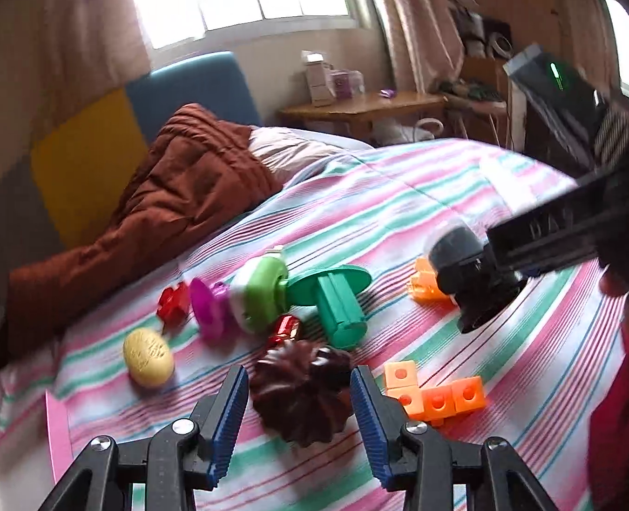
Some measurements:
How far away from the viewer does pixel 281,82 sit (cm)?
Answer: 111.1 cm
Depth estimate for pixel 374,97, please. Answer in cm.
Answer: 103.6 cm
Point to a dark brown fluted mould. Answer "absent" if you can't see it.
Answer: 302,396
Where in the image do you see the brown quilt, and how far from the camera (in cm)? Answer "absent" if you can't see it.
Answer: 170,188, 39.6 cm
